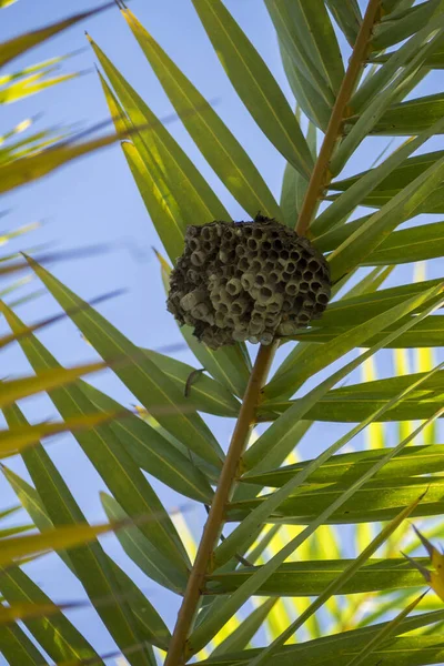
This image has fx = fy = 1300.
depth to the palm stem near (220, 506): 53.3 cm.
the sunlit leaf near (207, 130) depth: 58.2 cm.
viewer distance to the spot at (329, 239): 54.8 cm.
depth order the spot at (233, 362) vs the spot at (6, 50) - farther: The spot at (233, 362).
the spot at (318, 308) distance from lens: 53.7 cm.
